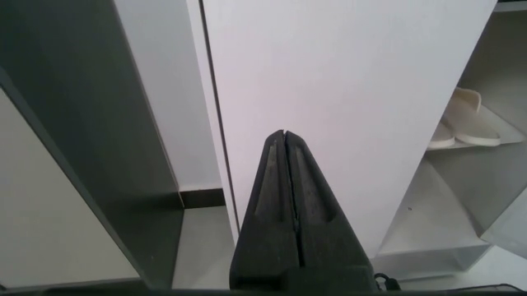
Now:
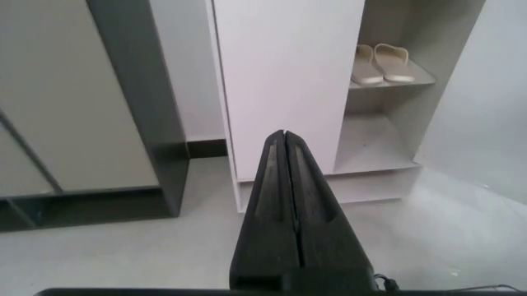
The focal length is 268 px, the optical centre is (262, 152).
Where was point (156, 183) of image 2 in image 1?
[136, 275]
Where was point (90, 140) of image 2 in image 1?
[32, 235]
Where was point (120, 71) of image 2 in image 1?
[64, 151]
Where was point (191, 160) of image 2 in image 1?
[186, 211]
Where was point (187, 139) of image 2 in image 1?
[180, 188]
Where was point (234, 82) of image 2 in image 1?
[244, 164]
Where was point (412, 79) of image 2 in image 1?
[498, 142]
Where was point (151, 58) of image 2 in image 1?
[126, 105]
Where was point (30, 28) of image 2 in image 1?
out of view
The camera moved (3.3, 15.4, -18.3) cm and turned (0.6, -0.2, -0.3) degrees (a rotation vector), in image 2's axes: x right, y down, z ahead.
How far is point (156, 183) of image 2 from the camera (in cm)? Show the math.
Match in image 1: (136, 275)
Lens distortion: small
Corrected for the turn = (136, 275) rotated by (-0.6, 0.2, 0.3) degrees = (136, 278)
Disparity in y = 278 - 183 = 95 px
Pixels from centre = 278 - 152 = 126 px
Depth = (focal length * move down - pixels from centre * move ahead) / disparity = (268 * 15.4 - 126 * (-18.3)) / 95 = (4127.2 - (-2305.8)) / 95 = 6433 / 95 = 67.7 cm
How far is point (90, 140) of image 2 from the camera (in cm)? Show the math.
Match in image 1: (32, 235)
Lens distortion: small
Corrected for the turn = (32, 235) rotated by (-0.6, 0.2, 0.3) degrees = (32, 237)
Disparity in y = 237 - 140 = 97 px
Pixels from centre = 237 - 152 = 85 px
Depth = (focal length * move down - pixels from centre * move ahead) / disparity = (268 * 15.4 - 85 * (-18.3)) / 97 = (4127.2 - (-1555.5)) / 97 = 5682.7 / 97 = 58.6 cm
